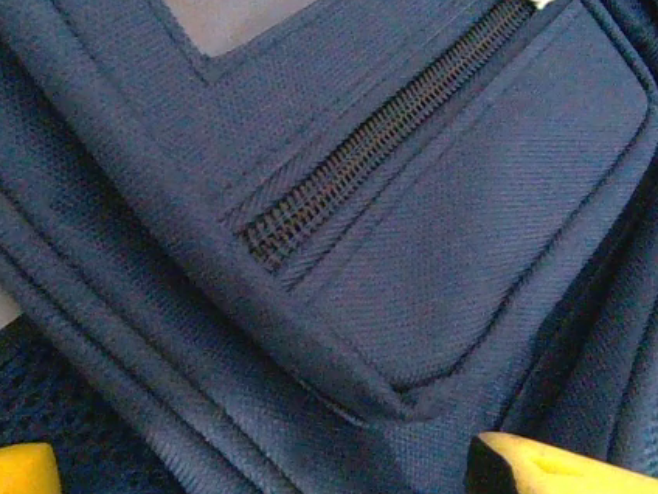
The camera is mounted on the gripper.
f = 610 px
**Viewed in portrait after a clockwise quarter-turn, does the backpack seen at (500, 198) lie toward the top or bottom?**
Bottom.

**Were the photo reflected across its horizontal midline, where would the backpack seen at (500, 198) end up, left or right?**
Right.

